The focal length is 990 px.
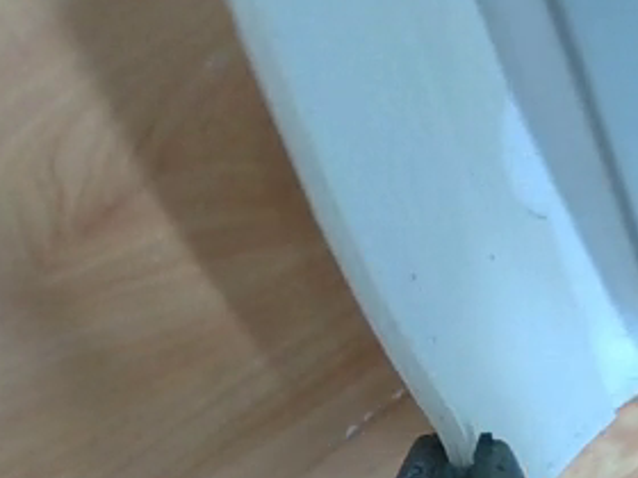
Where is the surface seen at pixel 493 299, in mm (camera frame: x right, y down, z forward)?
(28, 10, 156)

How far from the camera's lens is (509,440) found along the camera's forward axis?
6.02 inches

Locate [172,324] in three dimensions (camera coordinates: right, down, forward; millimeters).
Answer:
(-22, 14, 160)

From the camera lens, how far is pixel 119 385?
16.0 cm

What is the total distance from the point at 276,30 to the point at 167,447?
6.8cm

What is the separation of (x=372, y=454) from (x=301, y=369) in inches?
0.82

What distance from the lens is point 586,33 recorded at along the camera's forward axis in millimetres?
154

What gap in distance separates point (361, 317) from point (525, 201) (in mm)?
34

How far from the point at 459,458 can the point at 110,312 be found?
6.0 centimetres

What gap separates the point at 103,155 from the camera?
0.502 feet

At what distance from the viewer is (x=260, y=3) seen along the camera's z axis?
0.482 ft

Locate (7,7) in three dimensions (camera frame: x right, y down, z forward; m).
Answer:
(-0.042, -0.031, 0.147)

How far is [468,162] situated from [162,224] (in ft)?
0.158

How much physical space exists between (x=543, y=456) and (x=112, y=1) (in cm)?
9.6

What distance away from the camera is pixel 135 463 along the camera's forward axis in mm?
163

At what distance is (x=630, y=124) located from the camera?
15.4 centimetres

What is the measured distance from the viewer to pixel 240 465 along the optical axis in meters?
0.167

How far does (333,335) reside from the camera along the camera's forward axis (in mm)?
166
